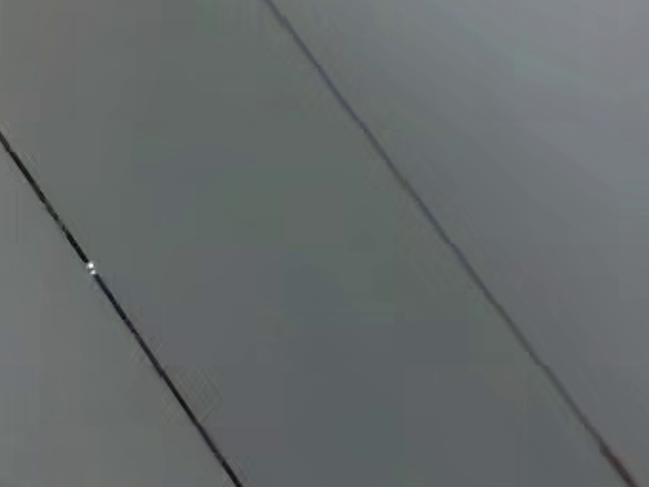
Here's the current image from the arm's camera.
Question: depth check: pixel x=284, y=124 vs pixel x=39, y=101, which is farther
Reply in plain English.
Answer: Pixel x=39, y=101 sits farther back.

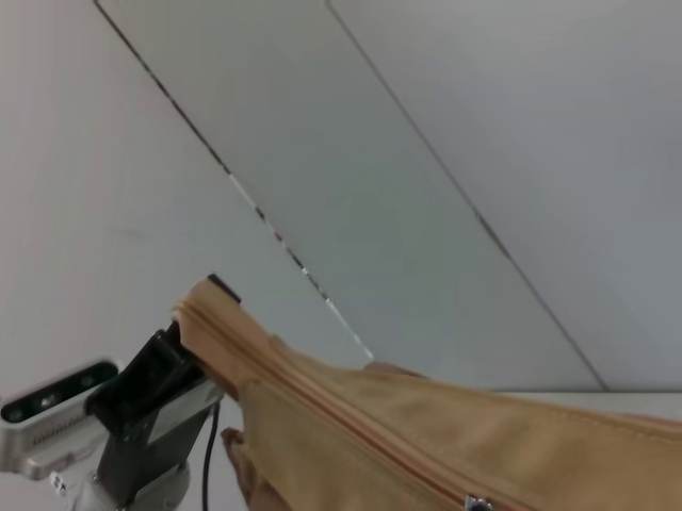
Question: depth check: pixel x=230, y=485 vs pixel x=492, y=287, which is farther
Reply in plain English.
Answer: Pixel x=230, y=485 sits farther back.

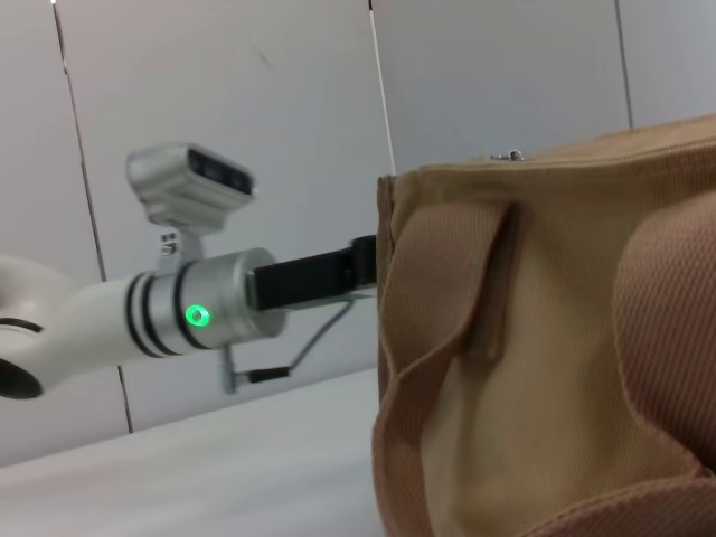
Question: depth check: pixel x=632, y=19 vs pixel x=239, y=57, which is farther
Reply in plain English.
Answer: Pixel x=239, y=57 sits farther back.

